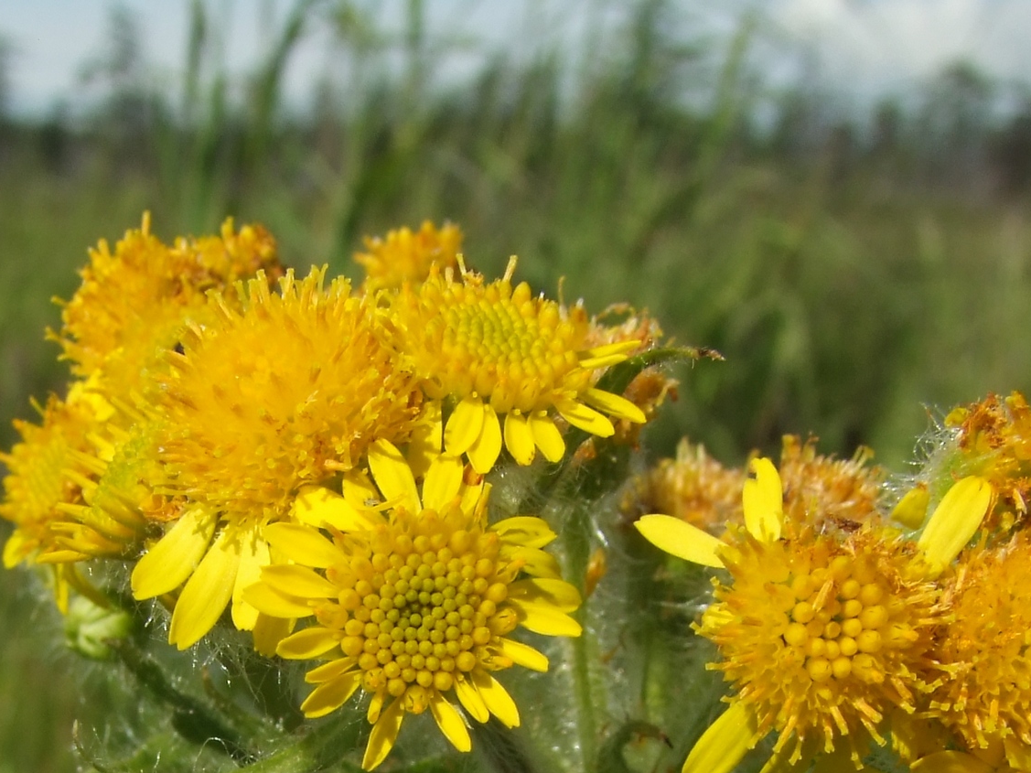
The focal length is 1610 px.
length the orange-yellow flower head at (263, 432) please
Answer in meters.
The actual length of the orange-yellow flower head at (263, 432) is close to 0.026 m.

